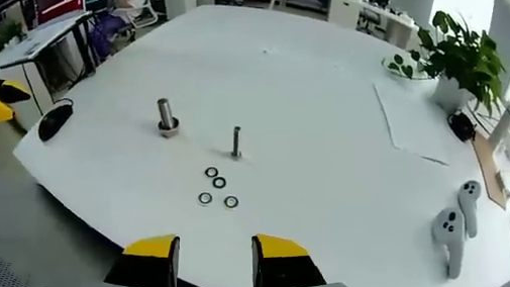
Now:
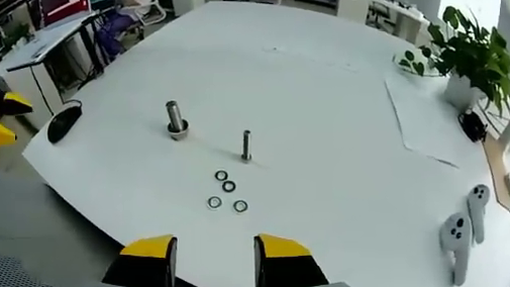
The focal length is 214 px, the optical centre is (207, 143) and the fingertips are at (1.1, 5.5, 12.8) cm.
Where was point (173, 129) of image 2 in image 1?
[163, 127]
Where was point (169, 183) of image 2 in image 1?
[159, 180]
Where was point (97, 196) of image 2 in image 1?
[88, 194]
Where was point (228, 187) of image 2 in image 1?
[219, 183]
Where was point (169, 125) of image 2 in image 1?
[160, 123]
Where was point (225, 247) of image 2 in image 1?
[217, 243]
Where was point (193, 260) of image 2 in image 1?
[193, 258]
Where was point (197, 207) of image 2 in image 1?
[188, 204]
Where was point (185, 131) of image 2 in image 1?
[175, 129]
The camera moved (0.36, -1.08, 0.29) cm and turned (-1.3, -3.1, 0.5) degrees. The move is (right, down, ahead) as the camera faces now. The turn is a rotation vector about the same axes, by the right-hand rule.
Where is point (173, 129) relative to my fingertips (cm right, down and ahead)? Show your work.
In image 1: (163, 127)
Lens distortion: small
With the camera's turn undone = (163, 127) rotated by (1.3, 3.1, -0.5) degrees = (175, 123)
Parallax in y = 123 - 129 = -6 px, too small to triangulate
Depth ≈ 35.4 cm
Right of the camera ≈ -5.8 cm
Down from the camera ≈ -2.3 cm
Offset = (right, down, depth) - fingertips = (-5.8, -2.3, 35.4) - (1.1, 5.5, 12.8) = (-6.9, -7.8, 22.6) cm
Between the fingers? no
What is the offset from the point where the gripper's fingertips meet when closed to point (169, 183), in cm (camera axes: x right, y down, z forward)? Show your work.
In image 1: (159, 180)
Lens distortion: small
With the camera's turn undone = (159, 180) rotated by (1.3, 3.1, -0.5) degrees = (171, 175)
Parallax in y = 175 - 183 = -8 px, too small to triangulate
Depth ≈ 30.9 cm
Right of the camera ≈ -5.7 cm
Down from the camera ≈ 5.9 cm
Offset = (right, down, depth) - fingertips = (-5.7, 5.9, 30.9) - (1.1, 5.5, 12.8) = (-6.8, 0.4, 18.1) cm
Between the fingers? no
